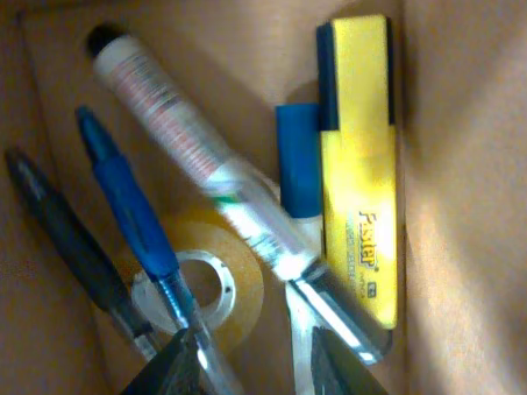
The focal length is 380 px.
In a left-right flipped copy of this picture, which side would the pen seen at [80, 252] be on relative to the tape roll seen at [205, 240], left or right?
Right
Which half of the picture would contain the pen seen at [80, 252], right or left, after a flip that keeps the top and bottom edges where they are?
Right
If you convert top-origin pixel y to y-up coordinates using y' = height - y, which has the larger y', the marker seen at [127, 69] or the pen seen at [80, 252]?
The marker
